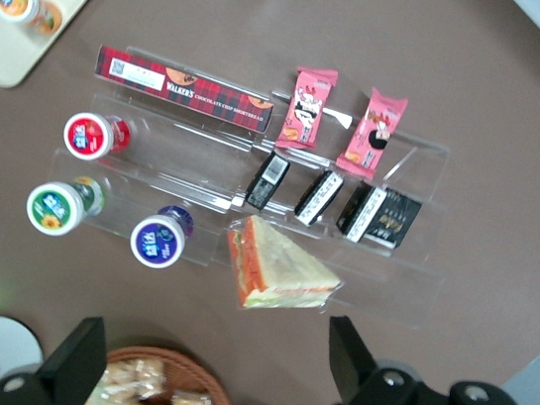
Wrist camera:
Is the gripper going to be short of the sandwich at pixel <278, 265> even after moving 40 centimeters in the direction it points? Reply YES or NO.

NO

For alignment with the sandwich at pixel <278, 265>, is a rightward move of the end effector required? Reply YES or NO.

YES

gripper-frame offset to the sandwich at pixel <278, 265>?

right: 4.5 centimeters, then down: 6.1 centimeters, then forward: 25.2 centimeters

